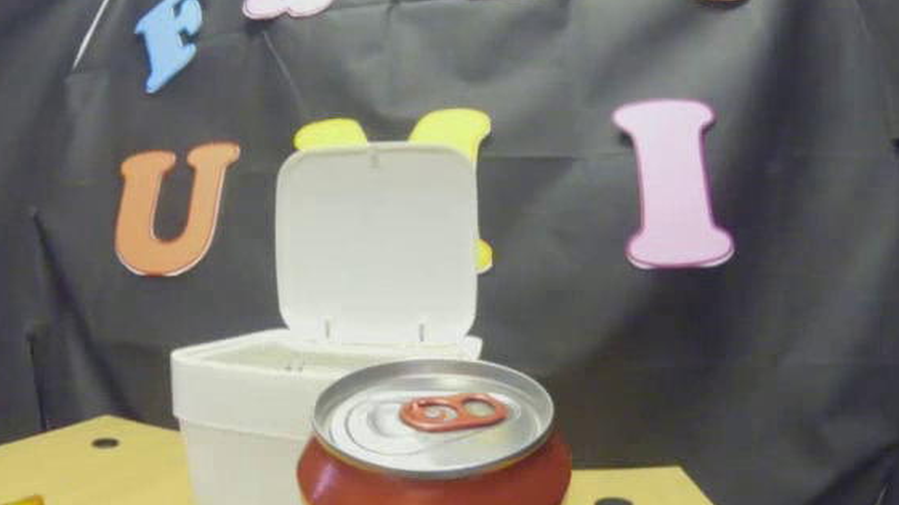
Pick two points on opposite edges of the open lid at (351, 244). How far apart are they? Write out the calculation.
True span ≈ 19.0 cm
Endpoints: (276, 248), (477, 240)
Span in the image = √((477 - 276)² + (248 - 240)²) = 201 px
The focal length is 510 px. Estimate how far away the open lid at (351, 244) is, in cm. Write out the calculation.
Distance from the camera = focal length × true span / span in the image = 510 × 19.0 / 201 = 48.2 cm
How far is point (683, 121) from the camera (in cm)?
70.0
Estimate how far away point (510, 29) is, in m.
0.797
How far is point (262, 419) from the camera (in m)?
0.277
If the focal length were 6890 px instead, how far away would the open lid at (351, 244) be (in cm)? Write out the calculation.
Distance from the camera = focal length × true span / span in the image = 6890 × 19.0 / 201 = 651.3 cm
